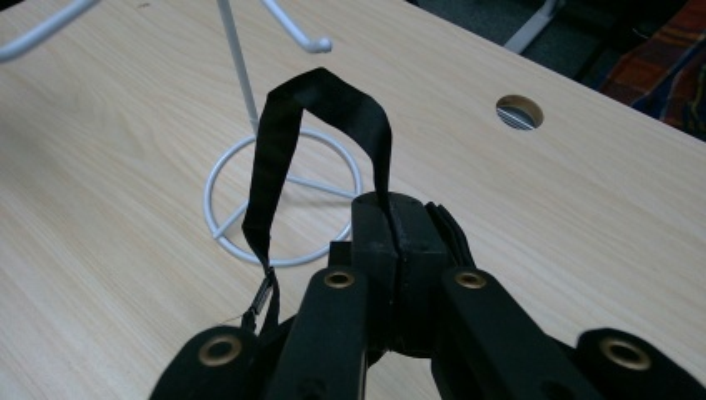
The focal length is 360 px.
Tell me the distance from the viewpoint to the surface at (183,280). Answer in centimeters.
27.5
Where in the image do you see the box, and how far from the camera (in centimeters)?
not in frame
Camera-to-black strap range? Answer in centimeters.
9.2
